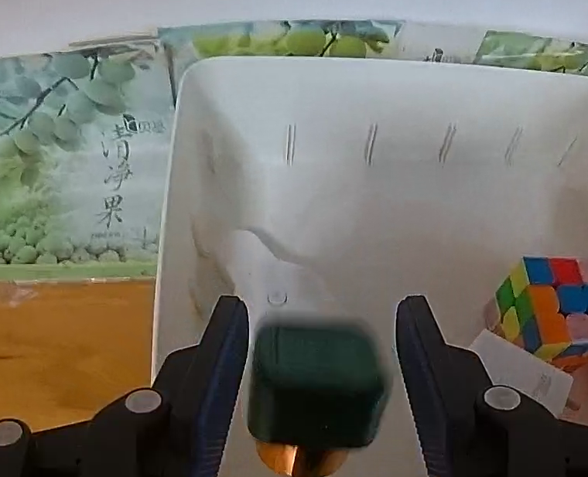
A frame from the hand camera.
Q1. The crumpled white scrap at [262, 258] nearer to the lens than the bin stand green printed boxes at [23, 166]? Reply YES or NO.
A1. YES.

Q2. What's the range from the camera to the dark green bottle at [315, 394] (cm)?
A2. Roughly 10.6 cm from the viewpoint.

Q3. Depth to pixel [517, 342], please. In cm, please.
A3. The camera is 23.2 cm from pixel [517, 342].

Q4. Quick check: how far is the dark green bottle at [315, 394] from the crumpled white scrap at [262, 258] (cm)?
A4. That's roughly 17.0 cm.

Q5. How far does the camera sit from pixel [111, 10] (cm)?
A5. I'd estimate 24.5 cm.

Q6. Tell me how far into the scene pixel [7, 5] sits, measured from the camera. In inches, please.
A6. Looks like 8.9 in.

